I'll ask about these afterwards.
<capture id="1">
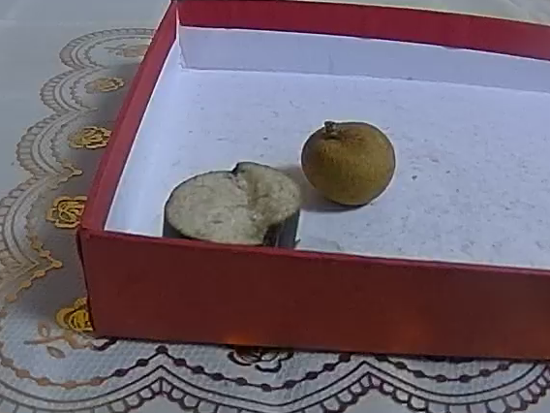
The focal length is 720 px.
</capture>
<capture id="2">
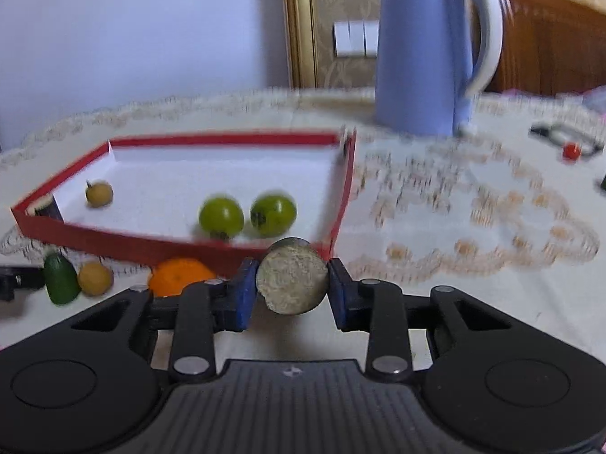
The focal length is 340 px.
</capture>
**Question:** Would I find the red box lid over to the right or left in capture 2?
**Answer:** left

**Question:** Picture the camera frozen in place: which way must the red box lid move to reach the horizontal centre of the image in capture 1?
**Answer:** left

